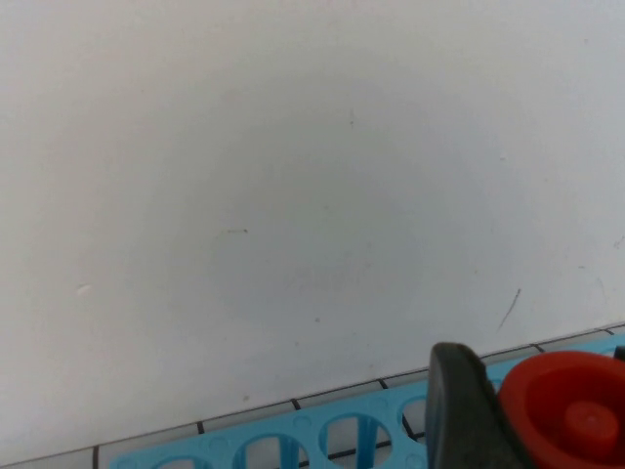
**Estimate the distance between the camera and the surface at (306,147).**
About 26.8 cm.

**Give the pixel coordinates of a white wall.**
(293,195)

**What distance is the surface at (376,366) from the camera at?**
34.0 cm.

